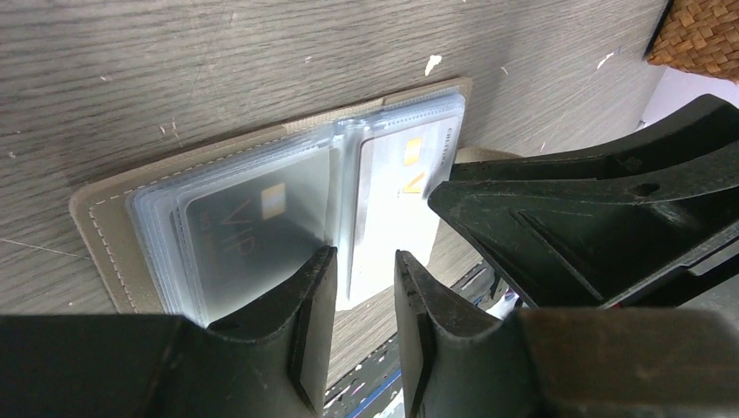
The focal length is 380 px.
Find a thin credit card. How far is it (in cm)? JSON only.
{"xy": [257, 221], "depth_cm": 12.5}
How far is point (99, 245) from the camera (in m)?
0.097
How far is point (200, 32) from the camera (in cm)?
8.9
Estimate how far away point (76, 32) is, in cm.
7.4
